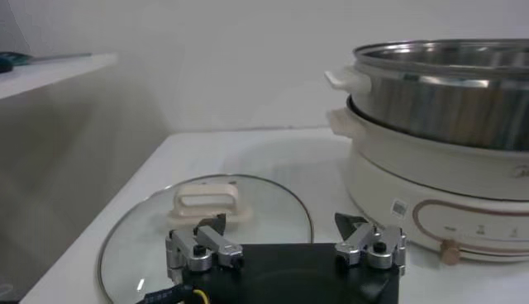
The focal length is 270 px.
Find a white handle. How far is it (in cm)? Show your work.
Position in the image: (345, 79)
Edges: (327, 80), (369, 80)
Apparent size = 369 - 327 = 42 px
Actual size: about 5.0 cm
Distance = focal length * actual size / apparent size = 270 * 5.0 / 42 = 32.1 cm
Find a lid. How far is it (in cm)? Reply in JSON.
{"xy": [267, 215], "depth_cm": 40.8}
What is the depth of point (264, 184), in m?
0.476
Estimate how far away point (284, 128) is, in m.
0.721
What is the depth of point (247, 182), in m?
0.487
